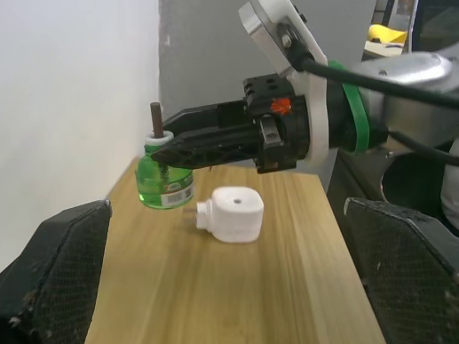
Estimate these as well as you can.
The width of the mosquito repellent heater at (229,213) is 0.073 m.
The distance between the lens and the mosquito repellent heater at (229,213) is 0.372 m.
